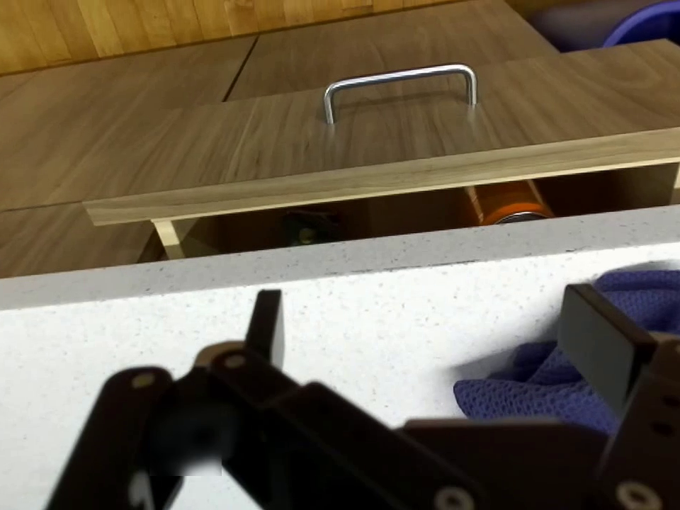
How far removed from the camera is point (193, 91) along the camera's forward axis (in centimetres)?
75.7

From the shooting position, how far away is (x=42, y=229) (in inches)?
18.38

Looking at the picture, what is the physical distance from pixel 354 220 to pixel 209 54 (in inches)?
24.28

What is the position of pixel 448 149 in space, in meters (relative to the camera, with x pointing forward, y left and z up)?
(0.320, -0.066, 0.064)

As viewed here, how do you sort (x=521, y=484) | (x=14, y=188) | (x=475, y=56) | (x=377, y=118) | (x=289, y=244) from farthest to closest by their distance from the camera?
1. (x=475, y=56)
2. (x=14, y=188)
3. (x=289, y=244)
4. (x=377, y=118)
5. (x=521, y=484)

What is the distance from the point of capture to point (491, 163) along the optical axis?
0.319 metres

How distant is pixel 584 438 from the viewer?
95 mm

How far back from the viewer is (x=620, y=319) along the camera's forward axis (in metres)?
0.137

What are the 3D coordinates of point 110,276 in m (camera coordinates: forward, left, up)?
(0.340, 0.153, -0.014)

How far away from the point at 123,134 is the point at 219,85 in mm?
178

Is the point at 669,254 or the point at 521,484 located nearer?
the point at 521,484

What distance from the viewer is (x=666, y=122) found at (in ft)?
1.018

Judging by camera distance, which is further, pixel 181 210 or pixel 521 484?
pixel 181 210

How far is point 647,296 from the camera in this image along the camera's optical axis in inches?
11.71

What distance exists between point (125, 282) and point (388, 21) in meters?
0.796

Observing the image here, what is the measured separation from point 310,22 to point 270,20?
0.078 m

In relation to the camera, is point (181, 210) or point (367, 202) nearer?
point (181, 210)

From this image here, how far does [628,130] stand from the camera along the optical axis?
12.15 inches

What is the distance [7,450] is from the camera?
0.427 meters

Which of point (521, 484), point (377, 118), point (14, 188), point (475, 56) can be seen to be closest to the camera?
point (521, 484)

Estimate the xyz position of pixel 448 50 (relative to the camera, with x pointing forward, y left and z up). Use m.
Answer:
(0.765, -0.158, 0.299)

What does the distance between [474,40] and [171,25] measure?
590 mm

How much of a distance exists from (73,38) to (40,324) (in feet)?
3.013
